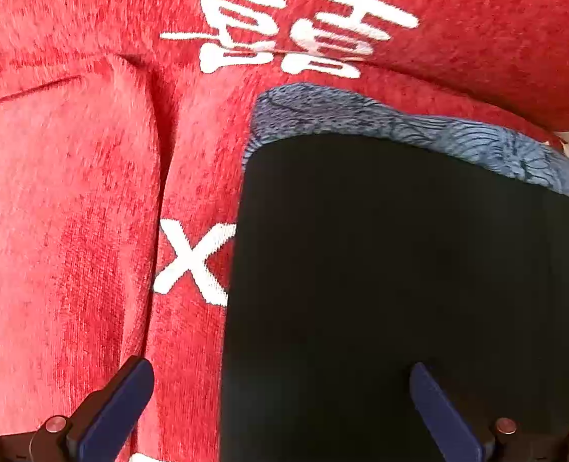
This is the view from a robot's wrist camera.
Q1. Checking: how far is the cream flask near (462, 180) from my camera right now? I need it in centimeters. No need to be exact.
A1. No cream flask in view

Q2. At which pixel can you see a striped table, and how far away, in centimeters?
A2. Not visible

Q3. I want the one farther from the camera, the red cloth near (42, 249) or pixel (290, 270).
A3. red cloth near (42, 249)

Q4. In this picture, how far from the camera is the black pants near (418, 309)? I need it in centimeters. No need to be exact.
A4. 11

